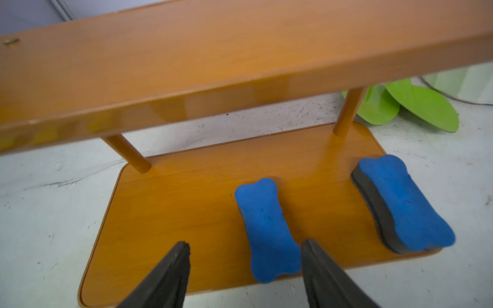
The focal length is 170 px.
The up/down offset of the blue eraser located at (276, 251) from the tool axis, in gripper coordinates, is 3 centimeters down.
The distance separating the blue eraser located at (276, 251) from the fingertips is 4 centimeters.
